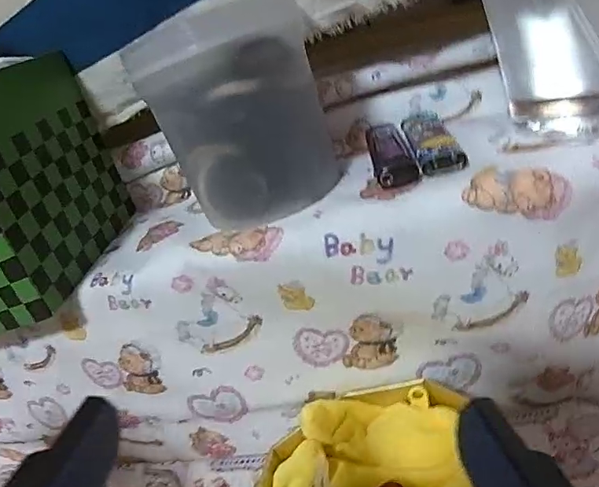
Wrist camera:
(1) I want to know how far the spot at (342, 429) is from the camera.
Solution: Its depth is about 24.0 cm.
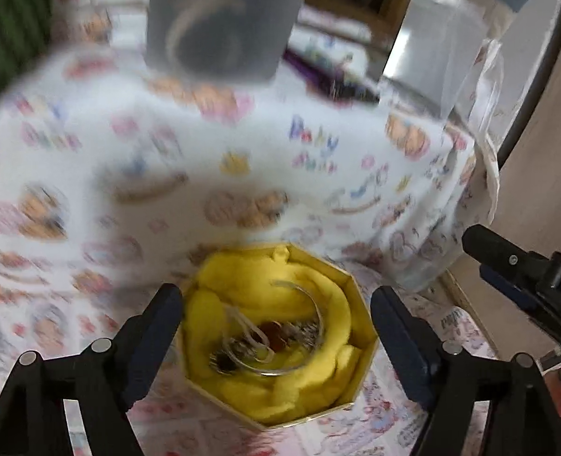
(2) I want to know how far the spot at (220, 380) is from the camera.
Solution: Its depth is about 13.6 cm.
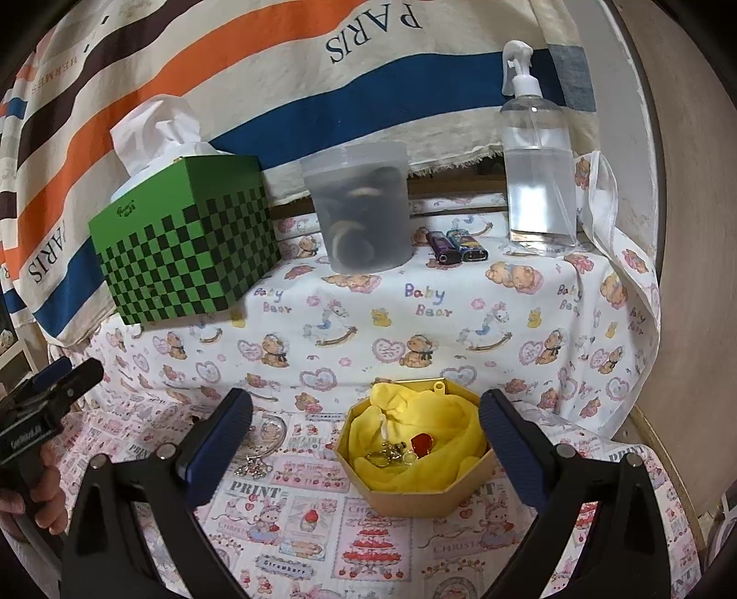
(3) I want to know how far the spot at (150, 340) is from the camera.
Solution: Its depth is about 27.0 cm.
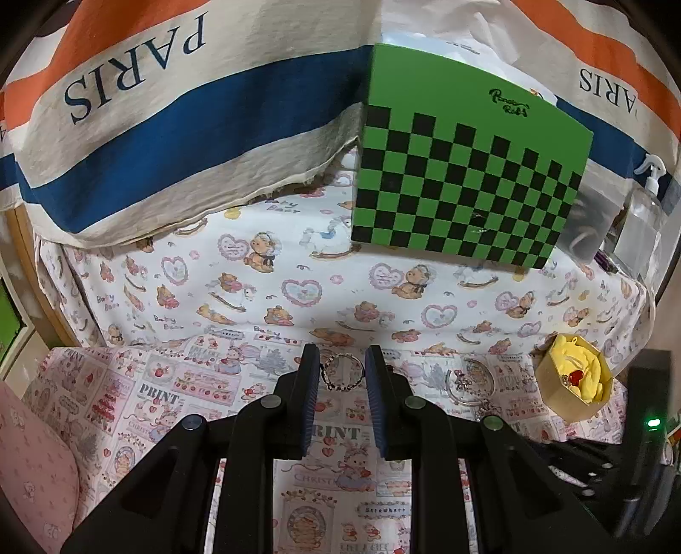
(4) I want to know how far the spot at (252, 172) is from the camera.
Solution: Its depth is about 18.7 cm.
